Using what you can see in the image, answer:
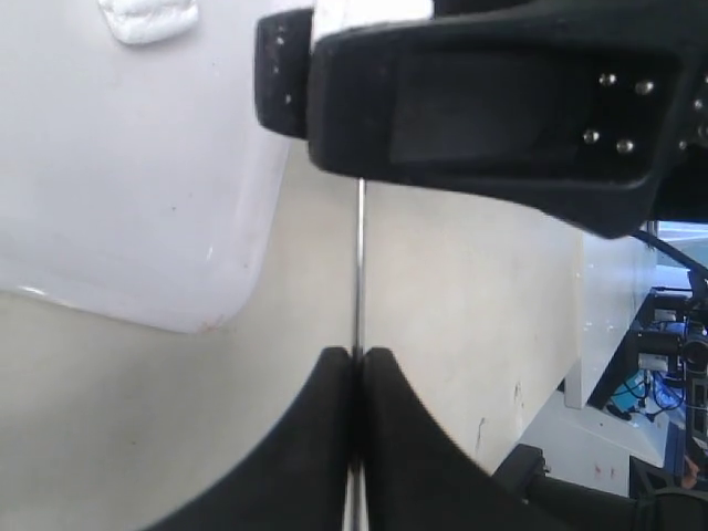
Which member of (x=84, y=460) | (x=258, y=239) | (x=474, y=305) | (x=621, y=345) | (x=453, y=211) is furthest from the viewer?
(x=621, y=345)

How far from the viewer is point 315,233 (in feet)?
0.869

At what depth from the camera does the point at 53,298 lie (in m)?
0.152

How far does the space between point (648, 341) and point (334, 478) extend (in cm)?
151.6

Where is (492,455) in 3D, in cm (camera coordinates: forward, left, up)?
(49.2, -12.6, -19.2)

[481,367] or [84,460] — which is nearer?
[84,460]

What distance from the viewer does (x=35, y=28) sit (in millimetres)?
152

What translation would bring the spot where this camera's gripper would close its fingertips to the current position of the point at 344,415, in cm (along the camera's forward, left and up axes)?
(-3.1, 0.3, 0.3)

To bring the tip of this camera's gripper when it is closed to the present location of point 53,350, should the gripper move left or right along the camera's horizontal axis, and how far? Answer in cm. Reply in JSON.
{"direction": "left", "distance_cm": 8.7}

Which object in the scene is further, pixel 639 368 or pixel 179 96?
pixel 639 368

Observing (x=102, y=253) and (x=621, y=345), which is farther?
(x=621, y=345)

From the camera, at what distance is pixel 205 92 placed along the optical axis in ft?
0.669

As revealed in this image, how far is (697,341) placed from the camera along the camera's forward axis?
1.314m

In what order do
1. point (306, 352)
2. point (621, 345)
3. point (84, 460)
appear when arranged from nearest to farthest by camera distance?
1. point (84, 460)
2. point (306, 352)
3. point (621, 345)

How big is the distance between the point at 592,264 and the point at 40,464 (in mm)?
897

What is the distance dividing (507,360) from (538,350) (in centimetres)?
12.1

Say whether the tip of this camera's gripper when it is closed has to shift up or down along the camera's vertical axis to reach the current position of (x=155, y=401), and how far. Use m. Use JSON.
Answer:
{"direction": "down", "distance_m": 0.023}

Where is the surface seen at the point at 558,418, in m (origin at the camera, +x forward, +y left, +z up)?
(1.592, -0.597, -0.516)

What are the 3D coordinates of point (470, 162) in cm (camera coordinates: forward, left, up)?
(10.1, -2.2, 1.5)

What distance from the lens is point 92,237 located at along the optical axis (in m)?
0.166

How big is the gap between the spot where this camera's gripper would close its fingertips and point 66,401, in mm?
96

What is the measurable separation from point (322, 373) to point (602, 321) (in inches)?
40.26

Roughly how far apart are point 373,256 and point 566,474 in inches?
58.66

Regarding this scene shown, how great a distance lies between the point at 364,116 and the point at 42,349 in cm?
12.1

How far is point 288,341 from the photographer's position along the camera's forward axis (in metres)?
0.247

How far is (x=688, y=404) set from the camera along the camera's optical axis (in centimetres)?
135.5

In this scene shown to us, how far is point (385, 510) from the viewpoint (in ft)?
0.208
